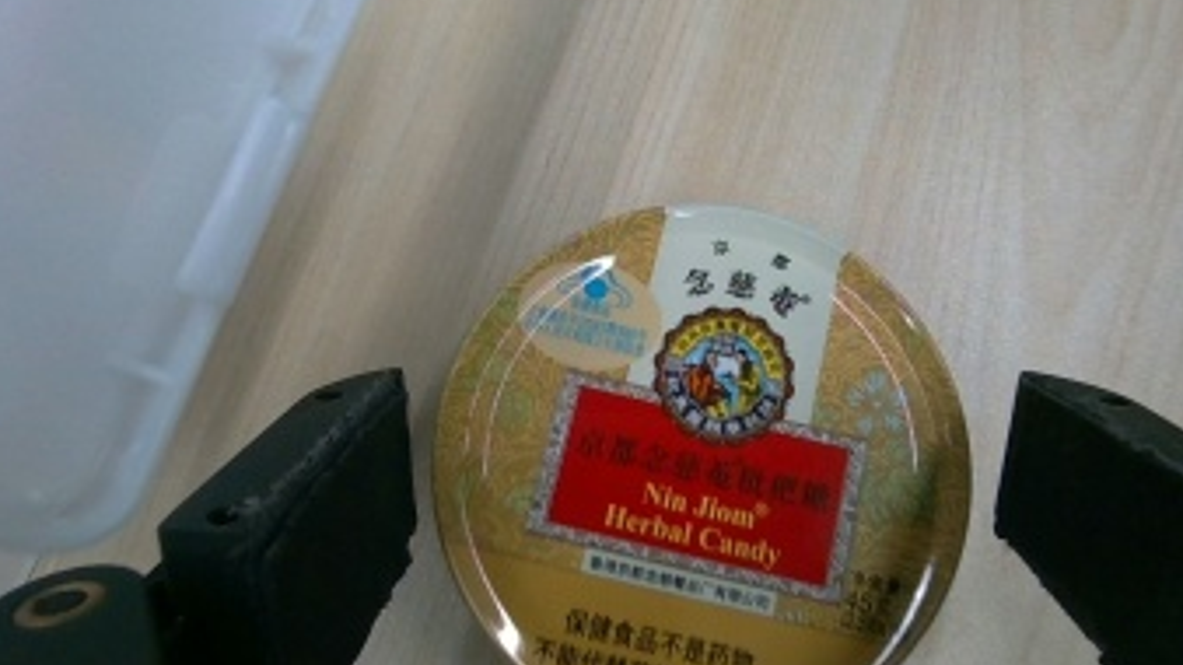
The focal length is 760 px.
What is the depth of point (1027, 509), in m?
0.089
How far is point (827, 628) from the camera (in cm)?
9.6
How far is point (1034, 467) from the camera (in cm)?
8.8
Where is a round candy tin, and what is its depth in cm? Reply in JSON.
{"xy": [705, 453], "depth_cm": 10.0}
